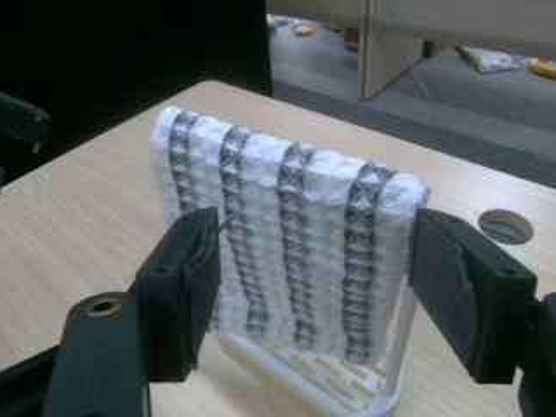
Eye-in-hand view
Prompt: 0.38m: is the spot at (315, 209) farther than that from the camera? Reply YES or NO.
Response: NO.

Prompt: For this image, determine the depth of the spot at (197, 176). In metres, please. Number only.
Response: 0.195

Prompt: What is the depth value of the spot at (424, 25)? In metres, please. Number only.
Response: 1.446

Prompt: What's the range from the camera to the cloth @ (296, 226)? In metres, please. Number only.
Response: 0.175

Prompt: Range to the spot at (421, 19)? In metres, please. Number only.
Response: 1.443

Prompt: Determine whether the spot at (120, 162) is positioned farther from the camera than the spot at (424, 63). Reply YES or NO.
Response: NO.

